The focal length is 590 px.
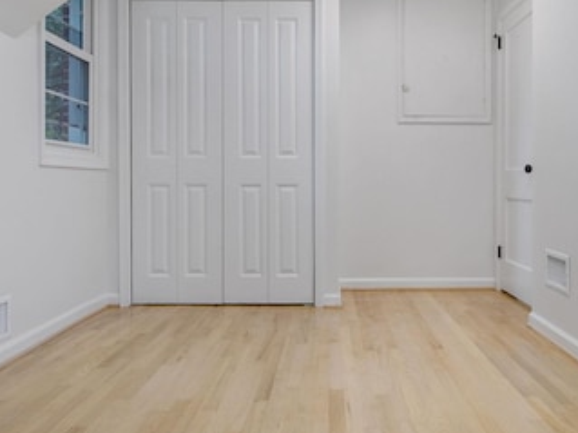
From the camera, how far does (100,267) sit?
3.88 metres

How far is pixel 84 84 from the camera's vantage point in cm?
373

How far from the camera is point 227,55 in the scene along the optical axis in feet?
12.8

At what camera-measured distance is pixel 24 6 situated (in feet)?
8.11

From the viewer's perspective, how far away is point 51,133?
3242 mm

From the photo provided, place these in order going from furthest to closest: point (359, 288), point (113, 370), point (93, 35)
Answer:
point (359, 288) > point (93, 35) > point (113, 370)

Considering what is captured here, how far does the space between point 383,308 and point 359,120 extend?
4.91 ft

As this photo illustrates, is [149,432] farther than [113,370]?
No

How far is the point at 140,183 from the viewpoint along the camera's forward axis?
3.97 metres

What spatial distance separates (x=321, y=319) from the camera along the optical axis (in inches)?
139

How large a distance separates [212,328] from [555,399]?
185cm

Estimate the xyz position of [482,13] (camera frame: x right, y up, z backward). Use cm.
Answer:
(149, 155, -440)

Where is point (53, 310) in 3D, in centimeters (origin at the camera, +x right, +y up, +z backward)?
(-121, -49, -319)

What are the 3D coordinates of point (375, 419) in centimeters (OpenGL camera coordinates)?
(29, -68, -197)

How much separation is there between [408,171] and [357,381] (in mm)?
2433

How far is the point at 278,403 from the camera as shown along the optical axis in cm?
214

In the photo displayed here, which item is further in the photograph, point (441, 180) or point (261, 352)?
point (441, 180)

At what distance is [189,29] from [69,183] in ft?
4.31

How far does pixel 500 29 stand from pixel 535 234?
1873mm

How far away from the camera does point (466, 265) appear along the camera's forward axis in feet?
14.7

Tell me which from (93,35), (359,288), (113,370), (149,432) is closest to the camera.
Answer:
(149,432)

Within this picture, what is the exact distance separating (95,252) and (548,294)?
266cm

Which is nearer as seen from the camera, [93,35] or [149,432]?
[149,432]
